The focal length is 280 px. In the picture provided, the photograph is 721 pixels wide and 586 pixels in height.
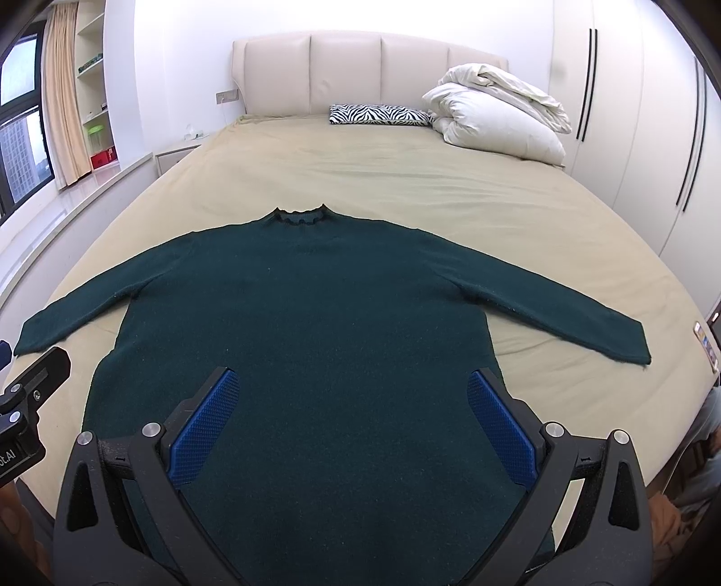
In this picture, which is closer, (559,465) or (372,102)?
(559,465)

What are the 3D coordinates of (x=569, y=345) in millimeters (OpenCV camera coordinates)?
(307, 73, 301)

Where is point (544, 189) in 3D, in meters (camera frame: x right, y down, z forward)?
(0.630, -0.344, 0.710)

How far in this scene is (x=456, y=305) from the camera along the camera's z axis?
0.34m

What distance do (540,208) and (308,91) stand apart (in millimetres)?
1596

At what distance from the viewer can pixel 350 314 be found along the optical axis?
32.3cm

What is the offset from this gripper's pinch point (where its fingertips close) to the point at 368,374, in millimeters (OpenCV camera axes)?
(15, 43, 140)

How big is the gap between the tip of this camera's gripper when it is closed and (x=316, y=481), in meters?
0.14

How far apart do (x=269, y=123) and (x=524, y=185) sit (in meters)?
1.38

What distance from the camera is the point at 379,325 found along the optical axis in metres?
0.31

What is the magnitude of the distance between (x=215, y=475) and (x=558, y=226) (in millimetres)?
781

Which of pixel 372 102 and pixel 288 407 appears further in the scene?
pixel 372 102

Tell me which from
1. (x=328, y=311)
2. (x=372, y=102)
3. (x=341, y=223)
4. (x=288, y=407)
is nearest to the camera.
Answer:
(x=288, y=407)

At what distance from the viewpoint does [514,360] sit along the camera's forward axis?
28.8 centimetres

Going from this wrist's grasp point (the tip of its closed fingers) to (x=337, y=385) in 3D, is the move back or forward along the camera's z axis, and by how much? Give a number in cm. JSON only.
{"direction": "forward", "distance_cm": 12.9}

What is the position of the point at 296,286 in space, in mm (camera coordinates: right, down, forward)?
(-71, -9, 355)

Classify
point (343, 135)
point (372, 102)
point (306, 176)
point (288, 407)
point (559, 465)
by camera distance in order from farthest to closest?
point (372, 102)
point (343, 135)
point (306, 176)
point (288, 407)
point (559, 465)

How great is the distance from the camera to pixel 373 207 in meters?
0.54

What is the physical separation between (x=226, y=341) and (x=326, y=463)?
0.553 feet

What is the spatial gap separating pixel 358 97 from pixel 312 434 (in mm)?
1834

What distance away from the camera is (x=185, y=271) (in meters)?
0.37

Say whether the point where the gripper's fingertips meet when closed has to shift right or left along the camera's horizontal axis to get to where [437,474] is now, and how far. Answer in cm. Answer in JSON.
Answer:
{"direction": "right", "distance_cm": 7.2}

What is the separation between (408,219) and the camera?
0.51 metres

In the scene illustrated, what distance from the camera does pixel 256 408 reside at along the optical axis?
9.18 inches

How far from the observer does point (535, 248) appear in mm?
460

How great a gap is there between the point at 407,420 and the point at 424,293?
17.0 centimetres
